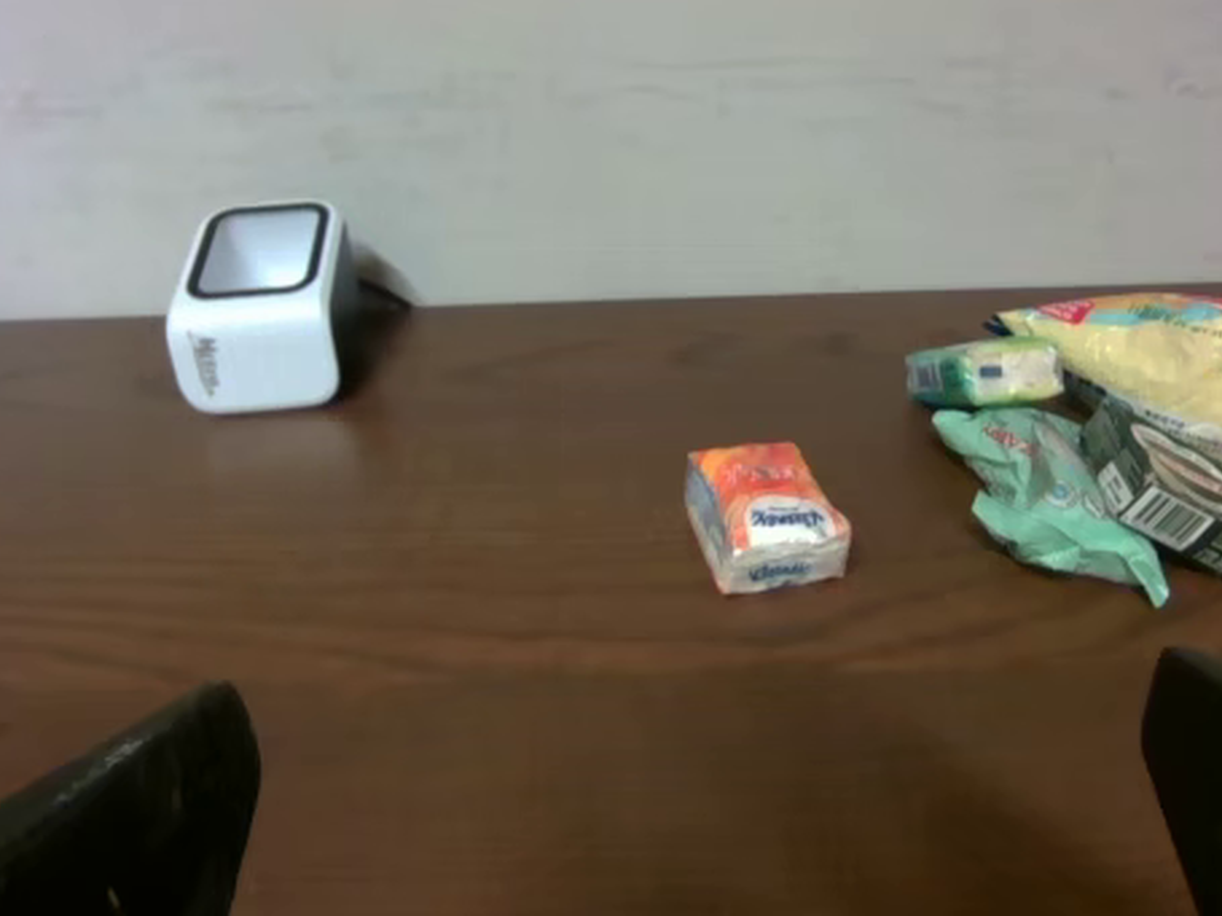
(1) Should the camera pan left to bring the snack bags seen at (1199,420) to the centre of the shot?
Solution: no
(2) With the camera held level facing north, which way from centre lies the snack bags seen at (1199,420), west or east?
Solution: east
